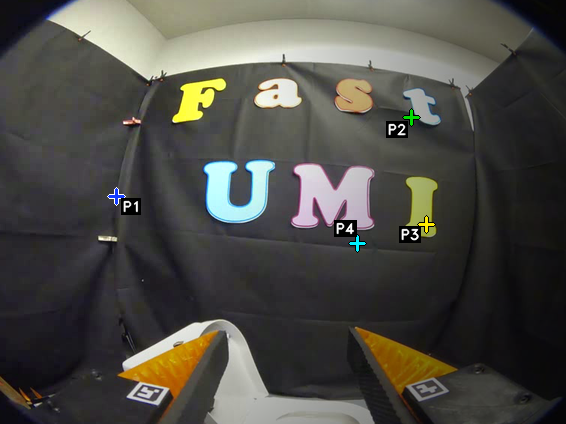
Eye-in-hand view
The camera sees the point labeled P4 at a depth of 39.0 in.
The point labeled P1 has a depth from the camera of 42.6 in.
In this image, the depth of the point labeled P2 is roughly 45.3 in.
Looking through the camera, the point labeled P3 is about 38.9 in away.
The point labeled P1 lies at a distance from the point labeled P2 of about 65.5 in.
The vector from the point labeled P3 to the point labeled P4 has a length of 14.0 in.
